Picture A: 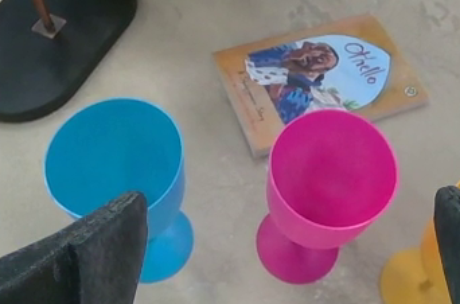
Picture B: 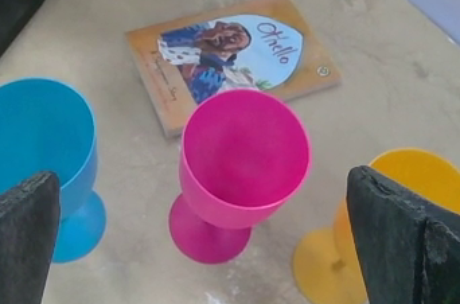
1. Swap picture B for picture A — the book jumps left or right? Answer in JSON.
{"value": "right"}
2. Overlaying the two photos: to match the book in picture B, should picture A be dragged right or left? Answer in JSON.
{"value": "left"}
